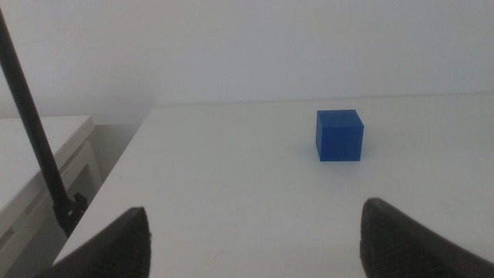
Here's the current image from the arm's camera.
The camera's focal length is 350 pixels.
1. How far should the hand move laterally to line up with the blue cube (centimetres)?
Something like 11.4 centimeters right.
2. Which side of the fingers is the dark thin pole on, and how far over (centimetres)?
From here, 25.6 centimeters left.
